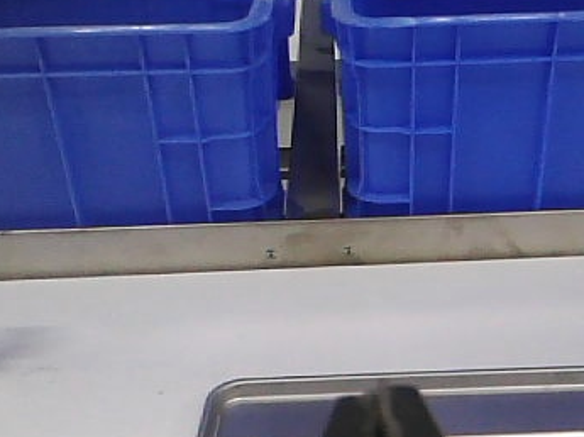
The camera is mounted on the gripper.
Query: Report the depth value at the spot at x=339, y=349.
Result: ~507 mm
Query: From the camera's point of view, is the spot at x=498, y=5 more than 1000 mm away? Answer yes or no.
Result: No
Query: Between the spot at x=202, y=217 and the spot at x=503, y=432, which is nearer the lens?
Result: The spot at x=503, y=432
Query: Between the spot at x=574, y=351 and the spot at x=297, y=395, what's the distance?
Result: ~168 mm
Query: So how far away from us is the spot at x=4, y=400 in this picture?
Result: ~484 mm
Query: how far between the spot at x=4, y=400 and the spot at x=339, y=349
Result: ~191 mm
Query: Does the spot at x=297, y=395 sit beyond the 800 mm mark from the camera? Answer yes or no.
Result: No
